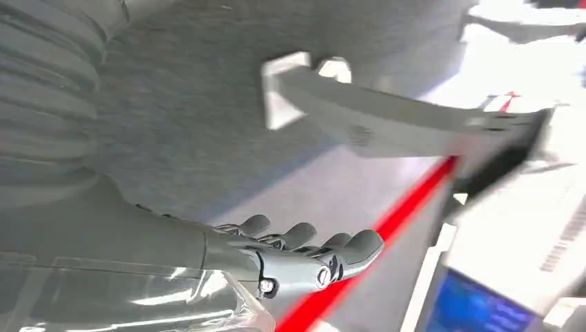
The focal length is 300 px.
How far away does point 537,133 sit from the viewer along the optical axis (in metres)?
0.786

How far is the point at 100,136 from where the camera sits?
93.8 centimetres
